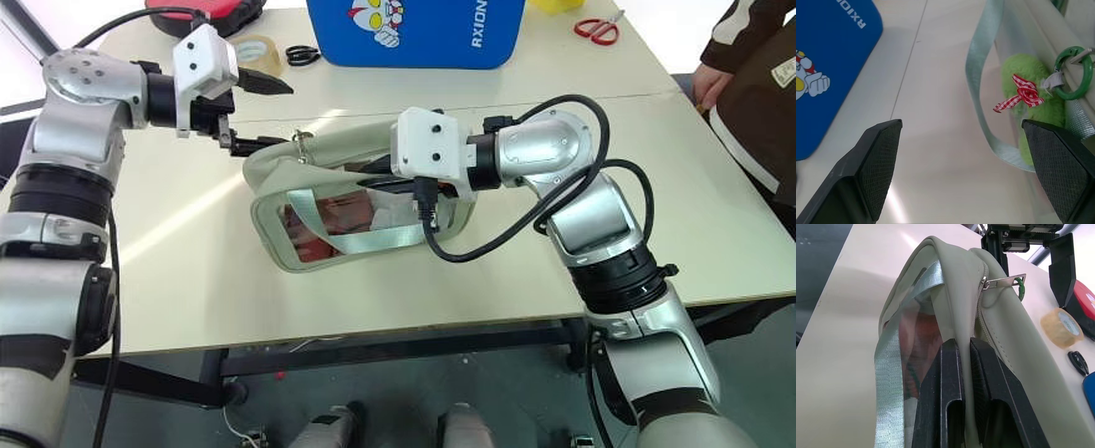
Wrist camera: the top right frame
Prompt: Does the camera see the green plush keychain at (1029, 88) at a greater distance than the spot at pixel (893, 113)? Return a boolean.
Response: False

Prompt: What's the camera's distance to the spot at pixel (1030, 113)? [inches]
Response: About 4 inches

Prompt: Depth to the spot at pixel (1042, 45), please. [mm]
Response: About 106 millimetres

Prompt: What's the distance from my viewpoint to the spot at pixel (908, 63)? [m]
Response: About 0.36 metres

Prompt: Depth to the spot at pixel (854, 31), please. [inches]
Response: About 15 inches

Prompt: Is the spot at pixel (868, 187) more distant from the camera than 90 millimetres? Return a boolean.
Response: False

